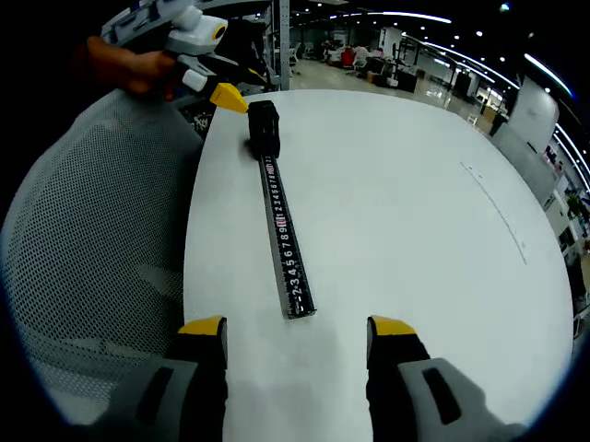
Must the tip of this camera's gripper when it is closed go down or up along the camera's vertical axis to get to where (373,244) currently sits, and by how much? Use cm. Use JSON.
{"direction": "up", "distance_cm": 4.3}

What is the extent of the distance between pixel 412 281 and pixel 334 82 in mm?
3895

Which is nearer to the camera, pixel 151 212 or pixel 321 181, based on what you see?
pixel 151 212

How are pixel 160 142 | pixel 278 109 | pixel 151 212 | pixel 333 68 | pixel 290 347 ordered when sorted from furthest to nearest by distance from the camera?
1. pixel 333 68
2. pixel 278 109
3. pixel 160 142
4. pixel 151 212
5. pixel 290 347

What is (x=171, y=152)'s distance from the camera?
0.256m

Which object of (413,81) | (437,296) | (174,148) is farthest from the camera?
(413,81)

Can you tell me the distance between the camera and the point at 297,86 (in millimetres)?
2600

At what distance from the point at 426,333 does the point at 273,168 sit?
28.8 cm

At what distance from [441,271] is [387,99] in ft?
2.165

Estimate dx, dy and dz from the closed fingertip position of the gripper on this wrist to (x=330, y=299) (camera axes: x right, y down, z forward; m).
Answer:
(0.027, 0.007, 0.050)

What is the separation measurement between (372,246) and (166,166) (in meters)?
0.311

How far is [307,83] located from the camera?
273.8cm

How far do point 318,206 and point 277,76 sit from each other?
3.330ft

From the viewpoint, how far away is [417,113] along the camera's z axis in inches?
19.79

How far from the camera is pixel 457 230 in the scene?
223 mm

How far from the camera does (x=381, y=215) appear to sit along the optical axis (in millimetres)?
235

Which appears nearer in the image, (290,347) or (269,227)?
(290,347)

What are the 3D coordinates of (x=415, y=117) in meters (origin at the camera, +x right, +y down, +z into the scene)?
(0.380, -0.360, 0.474)

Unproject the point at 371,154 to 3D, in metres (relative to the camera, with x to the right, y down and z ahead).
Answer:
(0.130, -0.132, 0.314)

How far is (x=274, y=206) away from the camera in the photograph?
0.225m

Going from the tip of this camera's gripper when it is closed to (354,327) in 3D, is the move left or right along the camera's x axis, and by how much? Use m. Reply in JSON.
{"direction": "right", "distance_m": 0.048}

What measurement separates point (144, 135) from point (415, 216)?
40.2cm

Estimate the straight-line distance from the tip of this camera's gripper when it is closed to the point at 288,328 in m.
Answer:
0.047

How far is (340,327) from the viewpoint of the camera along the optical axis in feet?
0.525

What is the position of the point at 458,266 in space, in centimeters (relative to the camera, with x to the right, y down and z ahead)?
(21.2, 5.1, 19.0)

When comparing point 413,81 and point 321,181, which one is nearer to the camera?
point 321,181

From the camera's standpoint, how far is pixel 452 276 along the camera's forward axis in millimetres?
183
